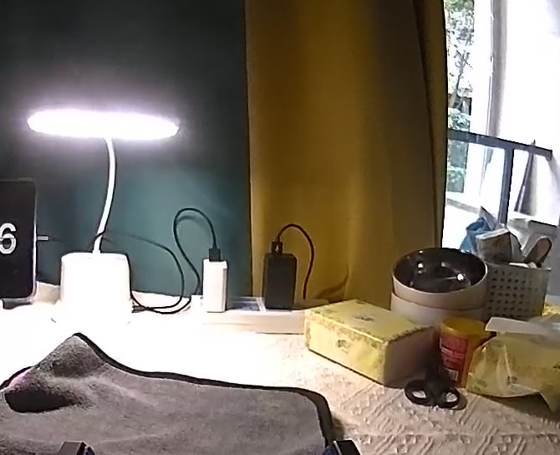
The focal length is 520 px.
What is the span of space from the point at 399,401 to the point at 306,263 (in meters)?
0.27

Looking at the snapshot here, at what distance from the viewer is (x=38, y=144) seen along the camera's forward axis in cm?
67.9

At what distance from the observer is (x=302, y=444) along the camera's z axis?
35.7 centimetres

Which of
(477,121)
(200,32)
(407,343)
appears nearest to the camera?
(407,343)

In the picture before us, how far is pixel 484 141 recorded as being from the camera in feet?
8.21

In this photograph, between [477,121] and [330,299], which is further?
[477,121]

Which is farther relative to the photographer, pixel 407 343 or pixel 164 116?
pixel 164 116

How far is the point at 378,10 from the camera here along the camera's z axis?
614 mm

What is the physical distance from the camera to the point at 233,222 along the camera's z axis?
0.70 m

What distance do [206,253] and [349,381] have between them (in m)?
0.28

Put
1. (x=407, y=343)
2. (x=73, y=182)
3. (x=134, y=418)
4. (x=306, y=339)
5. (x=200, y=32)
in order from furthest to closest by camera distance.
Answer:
(x=73, y=182) → (x=200, y=32) → (x=306, y=339) → (x=407, y=343) → (x=134, y=418)

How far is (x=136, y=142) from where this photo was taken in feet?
2.18

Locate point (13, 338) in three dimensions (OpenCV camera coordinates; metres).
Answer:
(-0.305, 0.121, 0.526)

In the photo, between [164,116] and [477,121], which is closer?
[164,116]

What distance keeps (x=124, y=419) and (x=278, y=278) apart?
31.0 cm

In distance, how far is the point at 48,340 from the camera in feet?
1.75

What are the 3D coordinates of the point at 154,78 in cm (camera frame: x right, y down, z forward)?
(-15.9, -20.1, 64.9)

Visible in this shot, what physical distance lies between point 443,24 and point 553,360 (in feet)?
1.40

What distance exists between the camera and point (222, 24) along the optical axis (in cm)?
64.5

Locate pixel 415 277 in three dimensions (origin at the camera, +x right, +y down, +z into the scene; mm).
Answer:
(173, 59, 637)

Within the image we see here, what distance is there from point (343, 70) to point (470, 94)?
226.3 cm

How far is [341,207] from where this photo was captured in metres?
0.68

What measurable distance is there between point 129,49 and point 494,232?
53.3cm
